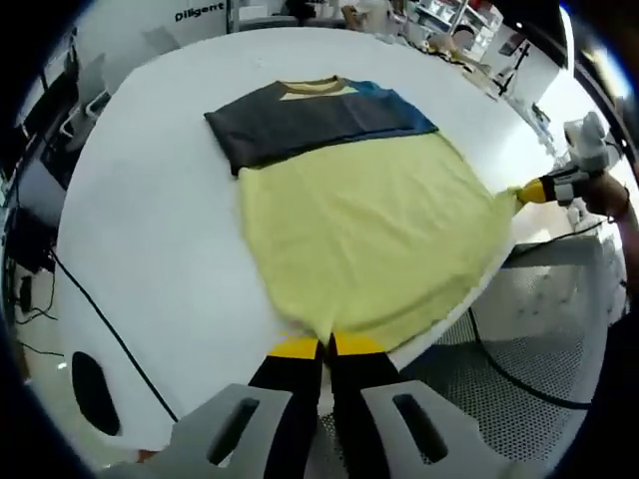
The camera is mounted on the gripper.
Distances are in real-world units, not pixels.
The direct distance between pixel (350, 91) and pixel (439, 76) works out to 61.7 cm.
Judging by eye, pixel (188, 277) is 15.7 cm from the camera.
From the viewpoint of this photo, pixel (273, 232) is 18.7 cm away.
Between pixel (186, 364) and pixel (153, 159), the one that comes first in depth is pixel (186, 364).
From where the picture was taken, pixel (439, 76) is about 56.1 cm away.
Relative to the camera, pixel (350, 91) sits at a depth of 31.2 cm.
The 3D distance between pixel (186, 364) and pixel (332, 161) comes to 25.6 cm.
